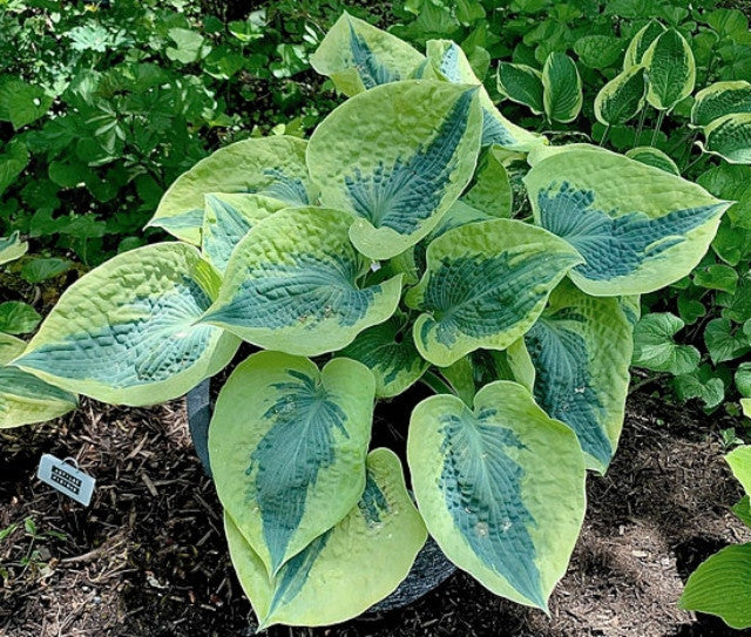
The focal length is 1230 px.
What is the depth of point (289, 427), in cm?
117.5
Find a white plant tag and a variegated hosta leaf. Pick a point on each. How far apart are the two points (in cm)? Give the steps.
White plant tag: at (66, 478), depth ≈ 147.7 cm
Variegated hosta leaf: at (499, 488), depth ≈ 114.8 cm
Offset in the image plane ≈ 48.7 cm
Depth offset = 147.7 − 114.8 = 32.9 cm
Total distance = √(offset in the image plane² + depth offset²) = √(48.7² + 32.9²) = 58.8 cm
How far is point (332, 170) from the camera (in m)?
1.23
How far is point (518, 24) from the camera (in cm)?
181.4
